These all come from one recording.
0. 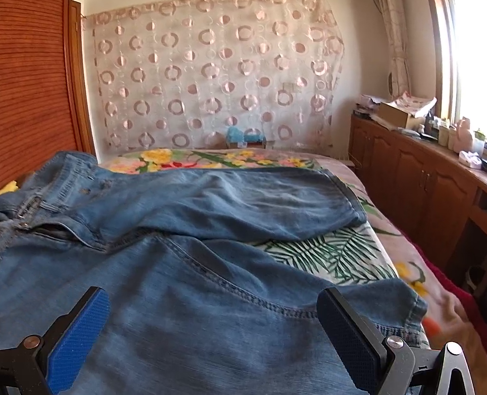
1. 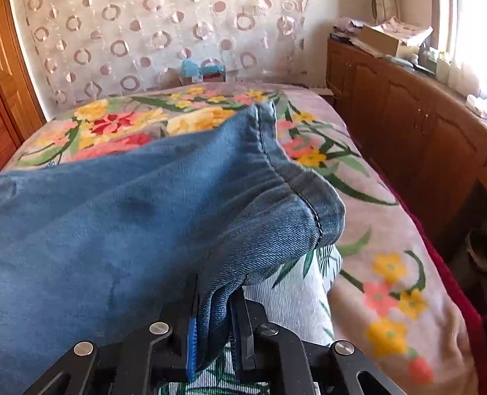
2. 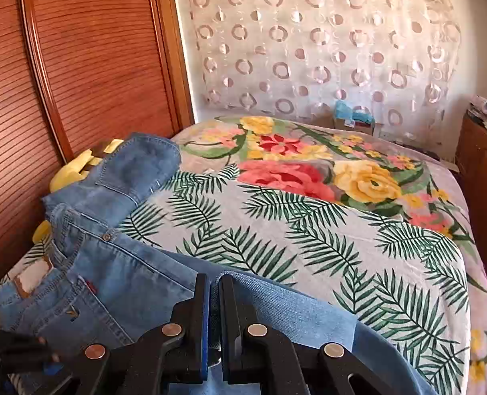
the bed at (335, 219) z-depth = 34 centimetres
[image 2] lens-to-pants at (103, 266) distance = 24 centimetres
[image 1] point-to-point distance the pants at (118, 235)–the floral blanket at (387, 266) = 48 centimetres
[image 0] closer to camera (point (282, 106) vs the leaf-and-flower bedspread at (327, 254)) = The leaf-and-flower bedspread at (327, 254)
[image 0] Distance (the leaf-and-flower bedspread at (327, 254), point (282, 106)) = 192 centimetres
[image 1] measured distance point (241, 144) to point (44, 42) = 218 centimetres
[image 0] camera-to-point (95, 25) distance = 156 centimetres
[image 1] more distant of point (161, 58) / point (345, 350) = Point (161, 58)
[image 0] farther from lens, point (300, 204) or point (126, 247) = Point (300, 204)
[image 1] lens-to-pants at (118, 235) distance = 14 centimetres
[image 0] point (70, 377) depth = 5 centimetres
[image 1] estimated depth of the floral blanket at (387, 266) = 43 centimetres
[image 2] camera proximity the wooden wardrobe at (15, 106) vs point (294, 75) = The wooden wardrobe at (15, 106)
